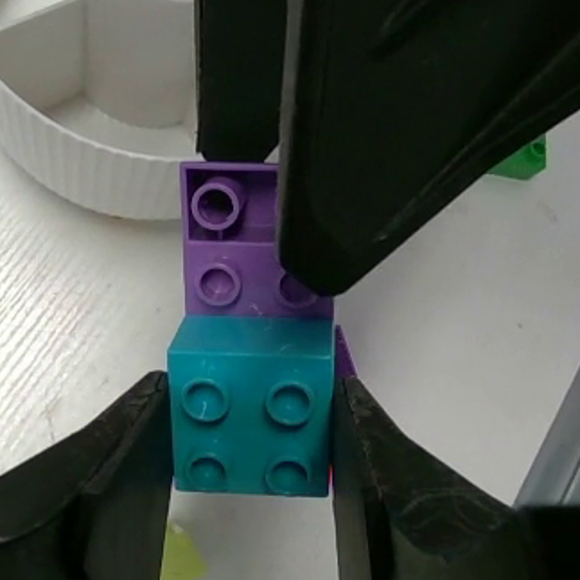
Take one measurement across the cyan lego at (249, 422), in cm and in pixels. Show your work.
Actual size ≈ 3.5 cm
Endpoints: (247, 493), (252, 317)
Size in pixels = √((252 − 247)² + (493 − 317)²) = 176 px
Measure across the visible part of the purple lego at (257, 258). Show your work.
Actual size ≈ 3.1 cm
Endpoints: (257, 164), (257, 315)
Size in pixels = 315 − 164 = 151 px
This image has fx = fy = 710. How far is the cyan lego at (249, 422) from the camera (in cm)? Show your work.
Depth = focal length × actual size / size in pixels = 710 × 3.5 / 176 = 14.1 cm
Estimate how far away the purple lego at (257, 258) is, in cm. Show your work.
Depth = focal length × actual size / size in pixels = 710 × 3.1 / 151 = 14.6 cm
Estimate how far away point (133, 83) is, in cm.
26.7
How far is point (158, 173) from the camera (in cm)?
24.0
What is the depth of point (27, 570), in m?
0.061
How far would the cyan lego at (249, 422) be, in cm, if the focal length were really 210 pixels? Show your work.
Depth = focal length × actual size / size in pixels = 210 × 3.5 / 176 = 4.2 cm
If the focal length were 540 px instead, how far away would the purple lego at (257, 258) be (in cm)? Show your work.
Depth = focal length × actual size / size in pixels = 540 × 3.1 / 151 = 11.1 cm
